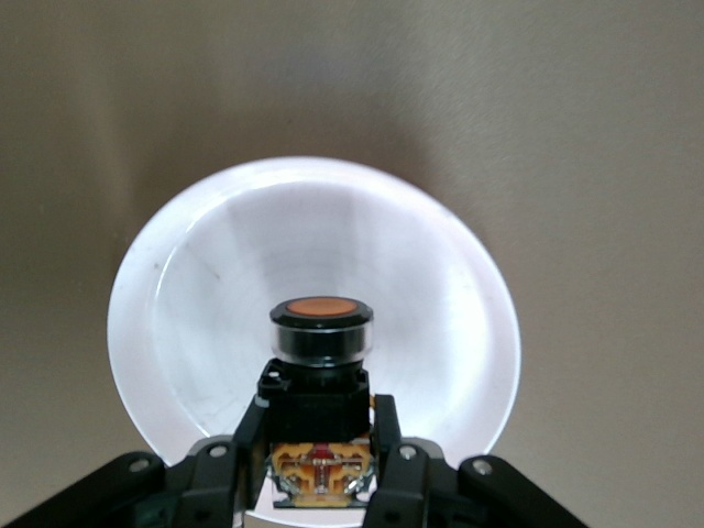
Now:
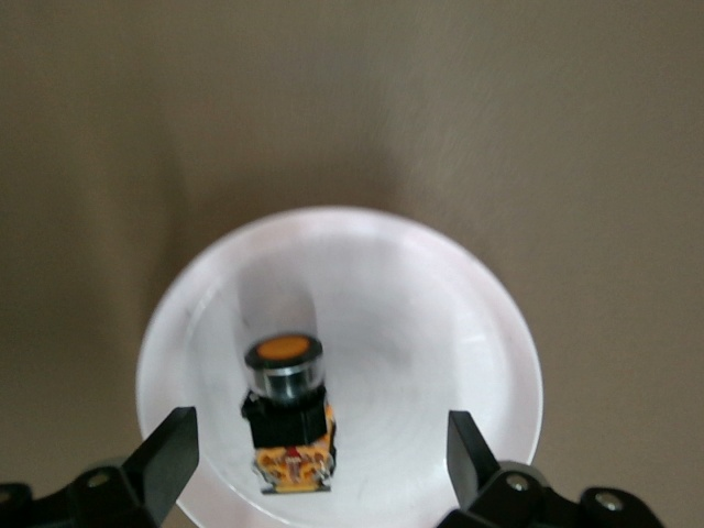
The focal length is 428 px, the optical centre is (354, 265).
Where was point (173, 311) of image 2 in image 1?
[140, 263]
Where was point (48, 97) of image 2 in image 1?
out of view
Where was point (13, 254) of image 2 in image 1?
out of view
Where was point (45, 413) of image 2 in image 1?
[22, 356]
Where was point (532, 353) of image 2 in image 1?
[519, 329]
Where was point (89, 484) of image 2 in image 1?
on the gripper
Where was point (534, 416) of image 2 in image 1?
[514, 393]
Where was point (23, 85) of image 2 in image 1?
out of view
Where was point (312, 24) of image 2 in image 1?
out of view
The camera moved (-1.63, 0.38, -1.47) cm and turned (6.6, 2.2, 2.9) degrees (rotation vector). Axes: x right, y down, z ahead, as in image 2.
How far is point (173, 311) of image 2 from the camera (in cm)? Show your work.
In image 1: (140, 263)
Lens distortion: small
Corrected for the turn = (140, 263) rotated by (-6.6, -2.2, -2.9) degrees = (119, 325)
Disparity in x = 119 - 173 = -54 px
Pixels from centre = 119 - 354 = -235 px
Depth = (focal length · move right - pixels from centre · move ahead) / disparity = (428 · (-1.63) - (-235) · (-1.47)) / (-54) = (-697.64 - 345.45) / (-54) = -1043.09 / (-54) = 19.3 cm
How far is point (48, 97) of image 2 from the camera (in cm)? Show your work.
In image 1: out of view, so can't triangulate
Estimated depth ≈ 18.8 cm
